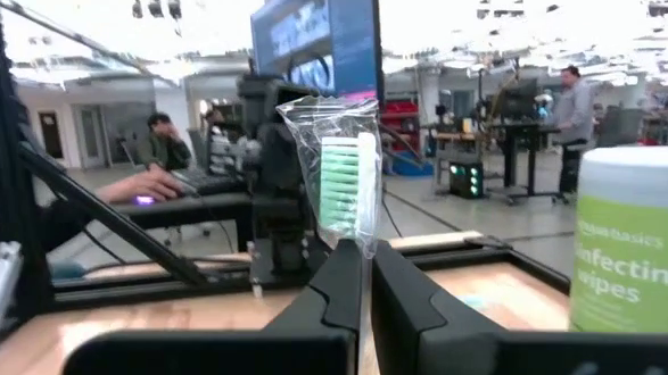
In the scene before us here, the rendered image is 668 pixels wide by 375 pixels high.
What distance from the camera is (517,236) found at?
11.132ft

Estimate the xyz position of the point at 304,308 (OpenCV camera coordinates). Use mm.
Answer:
(-5, 22, 65)

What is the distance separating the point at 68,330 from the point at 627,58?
262.24 inches

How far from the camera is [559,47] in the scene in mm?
5201

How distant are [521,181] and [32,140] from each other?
17.233 ft

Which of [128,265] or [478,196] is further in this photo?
[478,196]

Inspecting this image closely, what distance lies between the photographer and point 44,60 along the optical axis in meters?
4.708

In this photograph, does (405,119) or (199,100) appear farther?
(405,119)

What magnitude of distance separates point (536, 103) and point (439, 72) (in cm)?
152.1

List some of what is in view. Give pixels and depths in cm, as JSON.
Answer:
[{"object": "wrapped green toothbrush", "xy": [348, 185], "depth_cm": 10.6}]

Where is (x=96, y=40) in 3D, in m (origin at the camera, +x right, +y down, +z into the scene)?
(-3.121, -1.932, 4.770)

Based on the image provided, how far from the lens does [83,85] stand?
15.824ft

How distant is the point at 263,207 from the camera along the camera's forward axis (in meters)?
0.531

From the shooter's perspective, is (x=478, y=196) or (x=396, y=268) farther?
(x=478, y=196)

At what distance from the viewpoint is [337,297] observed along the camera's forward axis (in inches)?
2.75

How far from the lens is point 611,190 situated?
0.842ft

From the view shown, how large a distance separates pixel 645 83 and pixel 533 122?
2.074m

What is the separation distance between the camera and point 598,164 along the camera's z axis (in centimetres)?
26.9
